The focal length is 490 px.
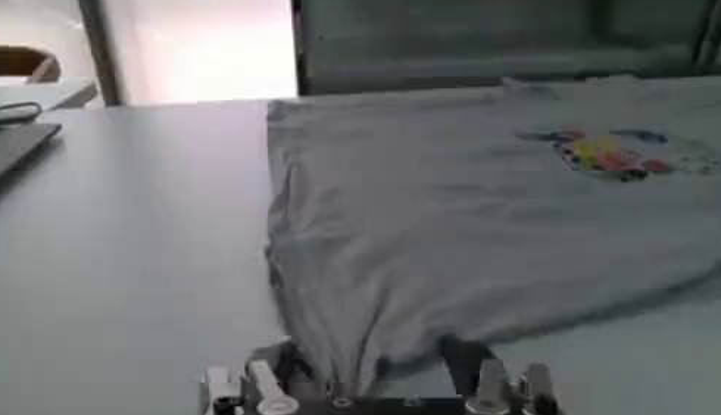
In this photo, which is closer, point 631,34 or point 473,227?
point 473,227

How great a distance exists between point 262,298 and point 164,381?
7.2 cm

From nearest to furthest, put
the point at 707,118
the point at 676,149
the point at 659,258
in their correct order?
1. the point at 659,258
2. the point at 676,149
3. the point at 707,118

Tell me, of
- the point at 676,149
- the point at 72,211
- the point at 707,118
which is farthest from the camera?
the point at 707,118

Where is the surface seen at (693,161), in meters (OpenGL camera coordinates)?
(0.293, 0.040, -0.441)

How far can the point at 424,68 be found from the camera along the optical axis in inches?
48.10

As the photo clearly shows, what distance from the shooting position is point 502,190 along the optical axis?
39.1 cm

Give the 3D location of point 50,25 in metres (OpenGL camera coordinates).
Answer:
(-1.072, 0.628, -1.659)

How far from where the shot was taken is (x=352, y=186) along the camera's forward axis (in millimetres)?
404

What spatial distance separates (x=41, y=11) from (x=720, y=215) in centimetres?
198.2

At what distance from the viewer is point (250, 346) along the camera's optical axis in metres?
0.231

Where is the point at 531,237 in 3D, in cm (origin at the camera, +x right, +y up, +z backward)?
(11.2, -2.0, -32.2)

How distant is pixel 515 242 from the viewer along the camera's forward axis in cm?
31.8

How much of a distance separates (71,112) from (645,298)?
69.0 cm

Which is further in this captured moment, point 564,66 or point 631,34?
point 631,34

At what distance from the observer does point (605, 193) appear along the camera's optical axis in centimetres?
38.2

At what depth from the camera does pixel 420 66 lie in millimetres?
1217

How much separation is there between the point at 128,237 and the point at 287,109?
32.7 cm

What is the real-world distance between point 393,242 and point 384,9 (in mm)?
1348

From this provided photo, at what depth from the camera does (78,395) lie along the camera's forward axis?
0.666 feet

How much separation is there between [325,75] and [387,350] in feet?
3.498

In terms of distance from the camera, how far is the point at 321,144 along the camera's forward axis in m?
0.498

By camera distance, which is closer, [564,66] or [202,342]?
[202,342]
